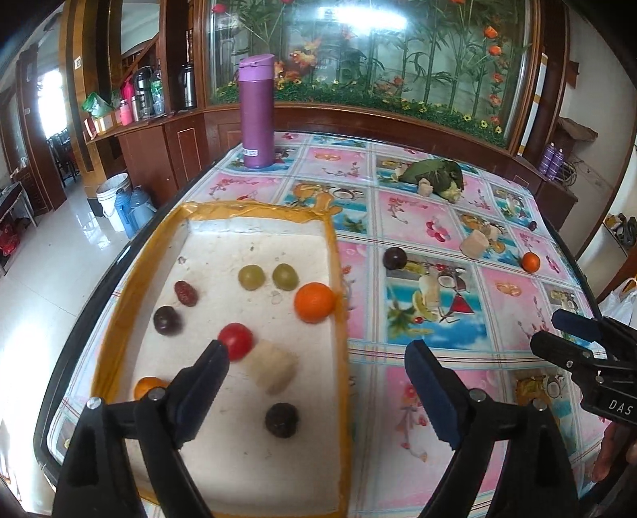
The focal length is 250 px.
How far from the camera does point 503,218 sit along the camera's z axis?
40.1 cm

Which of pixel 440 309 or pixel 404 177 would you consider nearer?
pixel 440 309

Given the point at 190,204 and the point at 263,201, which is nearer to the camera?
the point at 190,204

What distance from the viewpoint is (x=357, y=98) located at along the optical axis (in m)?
1.06

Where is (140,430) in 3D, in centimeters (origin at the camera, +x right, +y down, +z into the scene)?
(-5.2, 4.8, 4.4)

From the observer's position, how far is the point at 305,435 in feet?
0.48

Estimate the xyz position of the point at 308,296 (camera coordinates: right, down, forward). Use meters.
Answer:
(-0.008, 0.031, 0.201)

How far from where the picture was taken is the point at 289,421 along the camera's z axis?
0.455 ft

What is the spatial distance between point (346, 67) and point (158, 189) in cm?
131.4

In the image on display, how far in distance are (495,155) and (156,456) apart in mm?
1579

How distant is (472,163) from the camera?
1123 millimetres

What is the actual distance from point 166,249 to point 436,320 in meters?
0.30

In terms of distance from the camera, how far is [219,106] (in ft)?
3.60

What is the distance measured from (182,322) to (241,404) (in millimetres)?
96

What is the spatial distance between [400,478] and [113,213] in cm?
195.7

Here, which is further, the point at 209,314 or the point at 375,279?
the point at 375,279

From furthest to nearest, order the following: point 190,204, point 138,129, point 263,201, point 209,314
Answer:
point 138,129
point 263,201
point 190,204
point 209,314

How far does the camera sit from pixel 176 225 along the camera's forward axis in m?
0.25

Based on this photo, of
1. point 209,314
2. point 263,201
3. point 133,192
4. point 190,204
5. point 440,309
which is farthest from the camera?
point 133,192

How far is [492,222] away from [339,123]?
0.99m

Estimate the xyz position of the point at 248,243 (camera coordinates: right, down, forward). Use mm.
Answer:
(-82, -18, 281)

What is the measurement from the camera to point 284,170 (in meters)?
0.44

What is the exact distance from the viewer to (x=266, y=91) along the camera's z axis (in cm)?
34.8
